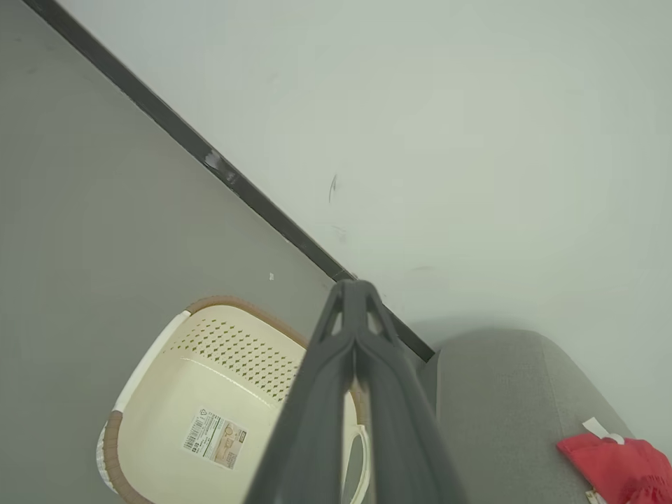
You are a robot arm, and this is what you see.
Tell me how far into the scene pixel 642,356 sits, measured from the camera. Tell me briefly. 69.8 centimeters.
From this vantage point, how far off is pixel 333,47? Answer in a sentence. Pixel 333,47 sits about 51.6 centimeters away.
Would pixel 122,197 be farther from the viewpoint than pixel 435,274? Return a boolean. False
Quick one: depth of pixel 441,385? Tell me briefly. Depth: 70.7 centimeters.
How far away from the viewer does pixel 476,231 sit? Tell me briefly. Approximately 63.9 centimeters.
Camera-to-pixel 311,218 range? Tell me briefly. Maybe 73.1 centimeters.
